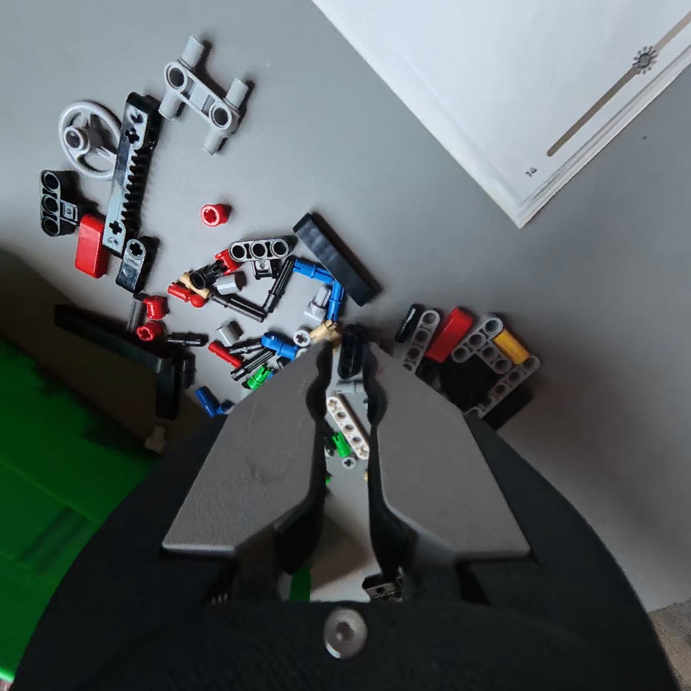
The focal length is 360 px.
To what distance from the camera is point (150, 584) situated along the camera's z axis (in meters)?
0.055

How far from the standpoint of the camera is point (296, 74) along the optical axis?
12.7 centimetres

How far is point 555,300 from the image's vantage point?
0.145m

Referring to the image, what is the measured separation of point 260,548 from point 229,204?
0.123 metres

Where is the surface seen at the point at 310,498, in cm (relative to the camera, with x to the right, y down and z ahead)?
(-0.7, 3.1, 7.0)

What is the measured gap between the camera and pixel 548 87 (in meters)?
0.120

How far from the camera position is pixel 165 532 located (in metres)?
0.064

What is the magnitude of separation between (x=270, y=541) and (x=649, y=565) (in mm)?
246

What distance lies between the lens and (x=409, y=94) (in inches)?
4.93

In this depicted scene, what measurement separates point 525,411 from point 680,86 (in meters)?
0.121

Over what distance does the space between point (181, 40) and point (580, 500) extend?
25.6 cm

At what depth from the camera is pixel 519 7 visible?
0.115 metres

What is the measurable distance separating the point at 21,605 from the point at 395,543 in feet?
0.417

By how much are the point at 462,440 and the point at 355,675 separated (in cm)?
5.4

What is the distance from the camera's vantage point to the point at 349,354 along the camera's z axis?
152mm

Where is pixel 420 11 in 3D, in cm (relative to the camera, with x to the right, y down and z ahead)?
(2.2, -9.6, 11.7)

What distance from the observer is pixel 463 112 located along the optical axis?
0.411ft

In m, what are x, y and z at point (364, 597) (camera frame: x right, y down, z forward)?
(0.013, 0.170, 0.227)
